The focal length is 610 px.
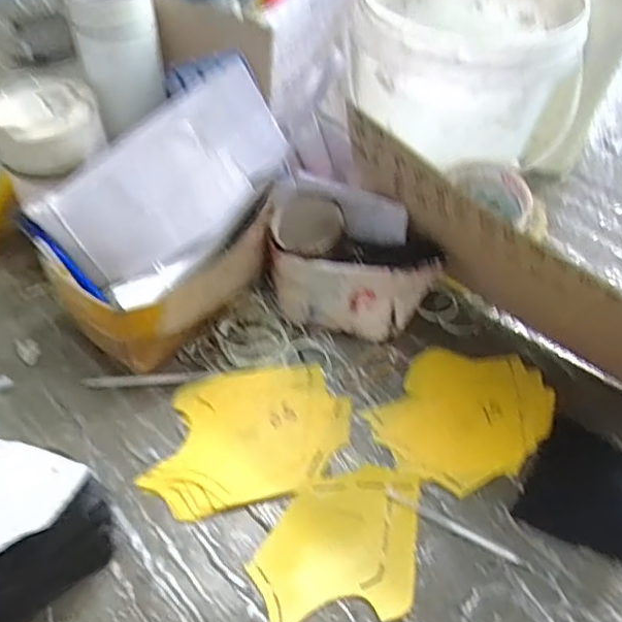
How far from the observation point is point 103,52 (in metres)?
0.481

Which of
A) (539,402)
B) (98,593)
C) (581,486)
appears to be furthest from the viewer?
(539,402)

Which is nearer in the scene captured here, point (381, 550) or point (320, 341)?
point (381, 550)

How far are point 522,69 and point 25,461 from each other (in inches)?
18.59

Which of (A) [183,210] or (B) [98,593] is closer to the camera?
(B) [98,593]

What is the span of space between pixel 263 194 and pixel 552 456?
31.4cm

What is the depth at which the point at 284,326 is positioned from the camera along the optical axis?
0.550 meters

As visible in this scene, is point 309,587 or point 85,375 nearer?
point 309,587

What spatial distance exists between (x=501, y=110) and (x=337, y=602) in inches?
16.62

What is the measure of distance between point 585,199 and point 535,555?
15.98 inches

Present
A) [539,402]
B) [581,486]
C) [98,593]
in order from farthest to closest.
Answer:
[539,402] → [581,486] → [98,593]

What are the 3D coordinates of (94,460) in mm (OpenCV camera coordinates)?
(-164, 114, 463)

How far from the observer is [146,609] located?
1.315 ft

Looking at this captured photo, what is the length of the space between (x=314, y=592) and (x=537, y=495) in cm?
18.3

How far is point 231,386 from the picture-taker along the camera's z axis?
1.647ft

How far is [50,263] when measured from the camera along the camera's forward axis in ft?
1.531

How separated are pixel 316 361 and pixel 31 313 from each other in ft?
0.849

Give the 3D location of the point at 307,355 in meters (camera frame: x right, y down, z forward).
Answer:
(-0.003, 0.039, 0.531)

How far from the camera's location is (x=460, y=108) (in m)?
0.548

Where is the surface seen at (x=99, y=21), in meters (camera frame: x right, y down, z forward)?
(-0.161, -0.220, 0.465)

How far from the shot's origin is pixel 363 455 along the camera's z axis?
47.6 centimetres

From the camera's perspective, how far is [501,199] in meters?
0.588

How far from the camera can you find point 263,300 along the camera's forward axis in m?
0.558
